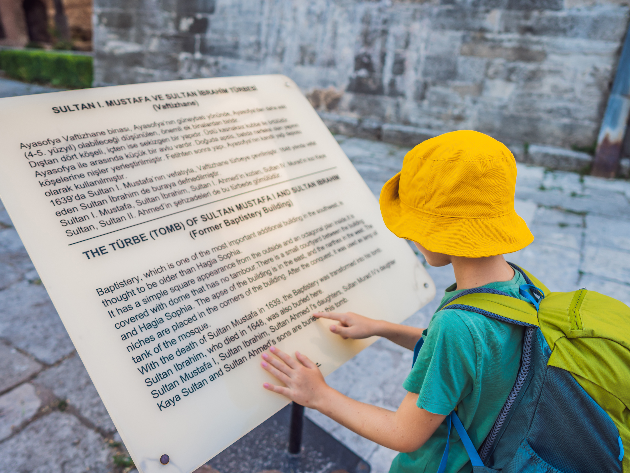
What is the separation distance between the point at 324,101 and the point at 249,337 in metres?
6.08

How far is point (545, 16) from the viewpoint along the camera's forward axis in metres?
5.16

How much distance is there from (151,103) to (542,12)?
541 cm

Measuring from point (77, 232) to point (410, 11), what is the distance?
5.84m

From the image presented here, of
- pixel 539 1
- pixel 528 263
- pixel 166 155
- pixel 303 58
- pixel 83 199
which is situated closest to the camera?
pixel 83 199

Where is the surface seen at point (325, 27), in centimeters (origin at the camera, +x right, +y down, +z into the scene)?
(15, -301, 633)

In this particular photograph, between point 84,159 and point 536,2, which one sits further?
point 536,2

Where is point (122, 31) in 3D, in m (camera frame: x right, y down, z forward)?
(-3.46, -3.68, 7.77)

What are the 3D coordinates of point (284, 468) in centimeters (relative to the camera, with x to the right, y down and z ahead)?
(-12, 95, 181)

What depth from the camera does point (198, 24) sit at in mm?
7165

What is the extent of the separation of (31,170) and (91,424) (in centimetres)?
146

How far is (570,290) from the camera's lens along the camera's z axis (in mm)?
3226

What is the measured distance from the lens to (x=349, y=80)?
646cm

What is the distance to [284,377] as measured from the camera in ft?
3.61

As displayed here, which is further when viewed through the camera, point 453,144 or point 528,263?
point 528,263

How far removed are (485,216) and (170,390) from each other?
2.58 ft

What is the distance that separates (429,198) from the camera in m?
0.91

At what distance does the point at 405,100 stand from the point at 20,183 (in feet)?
19.1

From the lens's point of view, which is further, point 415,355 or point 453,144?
point 415,355

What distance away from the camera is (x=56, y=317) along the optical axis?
2740 mm

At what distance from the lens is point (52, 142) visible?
110cm

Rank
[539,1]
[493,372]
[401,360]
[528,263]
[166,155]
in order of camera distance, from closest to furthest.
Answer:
[493,372] < [166,155] < [401,360] < [528,263] < [539,1]

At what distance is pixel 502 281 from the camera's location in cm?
96
